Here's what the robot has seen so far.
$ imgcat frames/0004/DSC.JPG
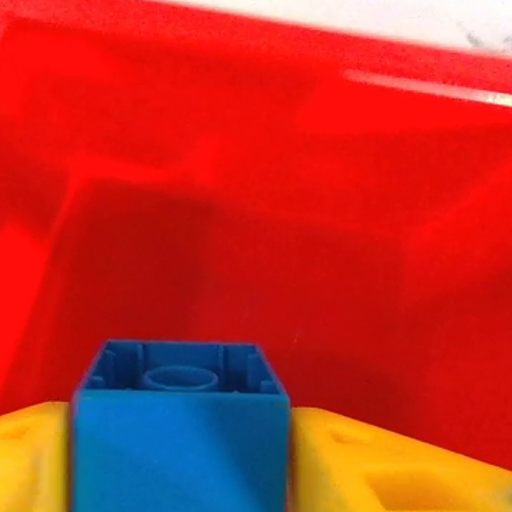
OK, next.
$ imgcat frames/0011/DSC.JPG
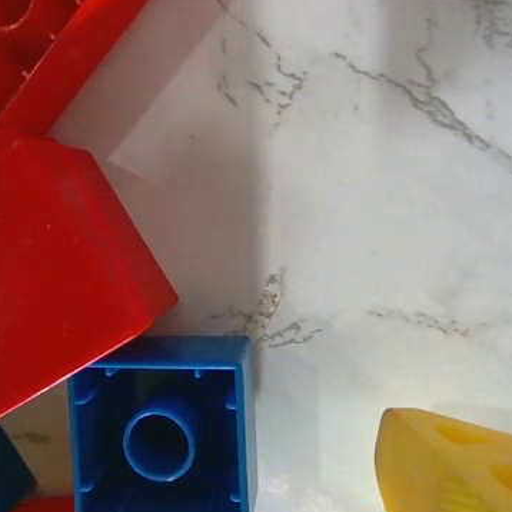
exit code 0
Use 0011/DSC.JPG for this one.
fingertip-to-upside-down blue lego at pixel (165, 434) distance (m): 0.017
